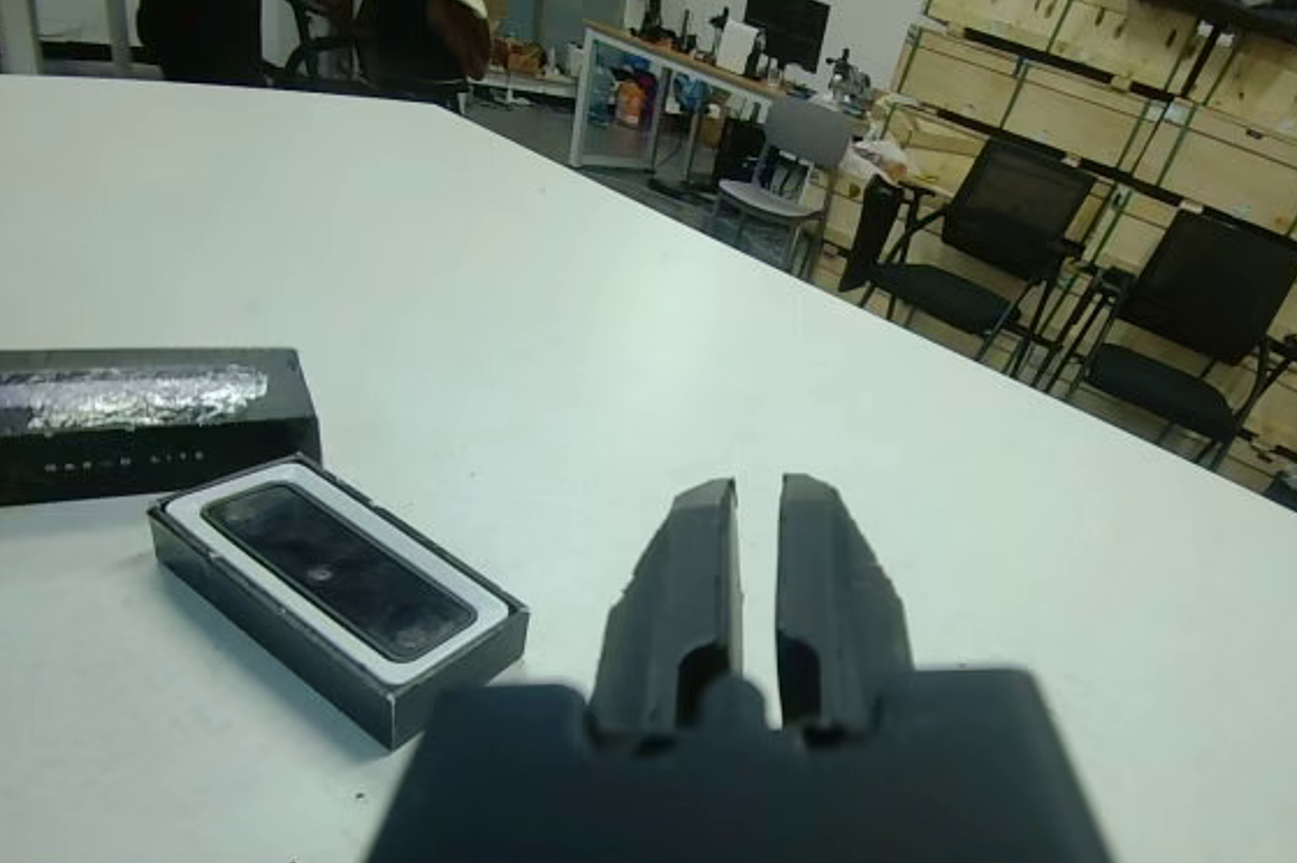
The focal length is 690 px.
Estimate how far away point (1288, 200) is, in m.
2.372
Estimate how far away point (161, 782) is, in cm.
16.0
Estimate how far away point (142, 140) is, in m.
0.485
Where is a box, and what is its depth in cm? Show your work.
Position in the image: (288, 648)
Opposite edges: (276, 656), (390, 515)
Size in the image = √((390 - 276)² + (656 - 515)²) = 181 px
True size ≈ 5.1 cm
Distance = focal length · true size / size in the image = 690 · 5.1 / 181 = 19.4 cm
